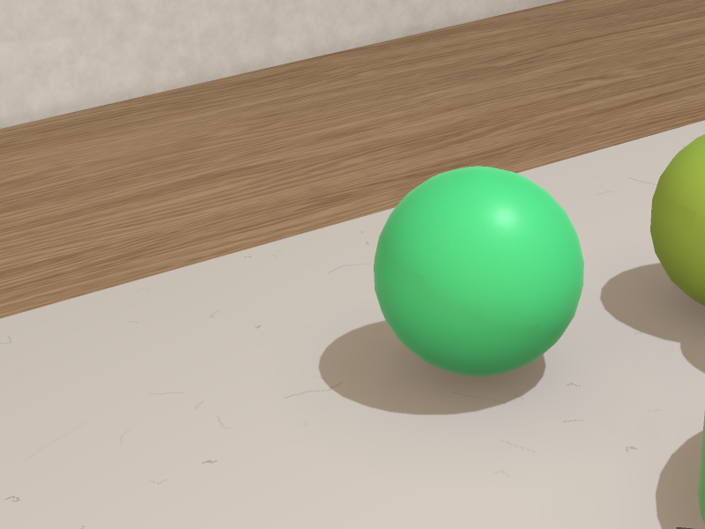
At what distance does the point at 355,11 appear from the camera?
12.759 feet

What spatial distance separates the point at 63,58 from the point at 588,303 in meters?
3.13

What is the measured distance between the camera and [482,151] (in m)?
2.88

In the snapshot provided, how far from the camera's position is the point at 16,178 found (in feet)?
9.36

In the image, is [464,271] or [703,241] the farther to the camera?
[703,241]

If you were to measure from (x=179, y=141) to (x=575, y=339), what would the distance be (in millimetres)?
2793

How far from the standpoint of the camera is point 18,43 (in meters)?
3.21

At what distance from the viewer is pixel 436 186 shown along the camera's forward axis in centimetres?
30.8

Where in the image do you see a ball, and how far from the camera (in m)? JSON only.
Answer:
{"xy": [478, 271], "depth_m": 0.292}

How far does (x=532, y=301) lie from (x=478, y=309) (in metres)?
0.01

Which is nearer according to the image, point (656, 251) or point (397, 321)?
point (397, 321)

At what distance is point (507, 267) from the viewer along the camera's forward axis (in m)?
0.29

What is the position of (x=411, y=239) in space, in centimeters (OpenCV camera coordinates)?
(1.5, -0.6, 30.1)

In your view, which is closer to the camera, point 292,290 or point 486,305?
point 486,305

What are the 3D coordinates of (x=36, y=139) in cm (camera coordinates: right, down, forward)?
(-84.3, -33.3, 314.0)

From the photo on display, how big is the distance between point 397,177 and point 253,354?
2401 mm

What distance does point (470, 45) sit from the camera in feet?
12.76

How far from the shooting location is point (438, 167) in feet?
9.13
